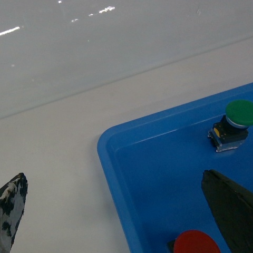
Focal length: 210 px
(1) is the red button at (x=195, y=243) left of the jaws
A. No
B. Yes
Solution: A.
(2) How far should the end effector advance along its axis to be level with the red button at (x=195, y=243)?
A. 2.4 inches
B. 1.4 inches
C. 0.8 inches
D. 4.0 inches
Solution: B.
